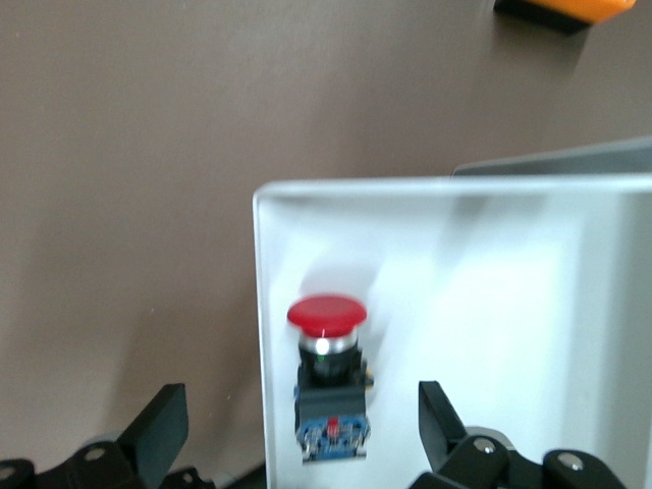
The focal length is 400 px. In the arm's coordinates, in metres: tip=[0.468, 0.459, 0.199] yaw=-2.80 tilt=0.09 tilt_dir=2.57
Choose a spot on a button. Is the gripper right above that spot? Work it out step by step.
Button: at (326, 378)
Spot straight below the gripper: (302, 359)
Offset right in the image ≈ 0.011 m
Offset up in the image ≈ -0.009 m
Image right, in the arm's axes = (cos(yaw), sin(yaw)) = (cos(-2.80), sin(-2.80)) = (-0.942, -0.335)
Image up, in the arm's axes = (-sin(yaw), cos(yaw)) = (0.335, -0.942)
Move = offset right × image right + offset up × image up = 0.011 × (-0.942, -0.335) + (-0.009) × (0.335, -0.942) = (-0.013, 0.005) m
Target = tip + move = (0.468, 0.459) + (-0.013, 0.005) = (0.455, 0.464) m
Length of the move = √((-0.013)² + 0.005²) = 0.014 m
Lined up (within 0.02 m)? 0.014 < 0.02, so yes
